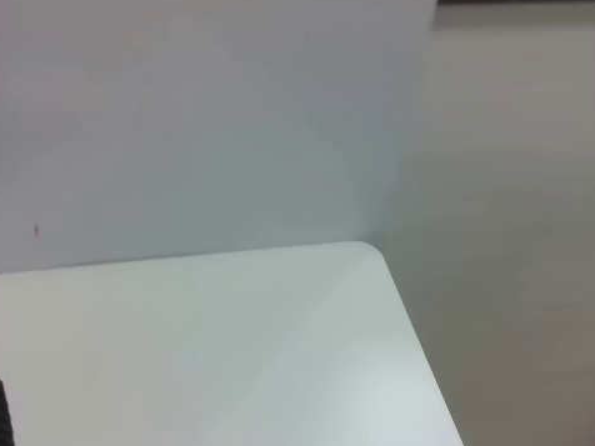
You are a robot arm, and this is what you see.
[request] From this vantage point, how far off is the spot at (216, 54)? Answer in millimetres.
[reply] About 619 mm
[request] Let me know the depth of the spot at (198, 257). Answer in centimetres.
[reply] About 71.6 cm
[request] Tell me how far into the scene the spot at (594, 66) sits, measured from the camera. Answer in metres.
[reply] About 0.751 m
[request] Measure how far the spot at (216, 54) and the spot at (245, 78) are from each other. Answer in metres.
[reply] About 0.033 m
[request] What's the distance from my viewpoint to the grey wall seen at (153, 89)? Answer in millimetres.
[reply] About 629 mm
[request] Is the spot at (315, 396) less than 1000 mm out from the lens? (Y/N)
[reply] Y
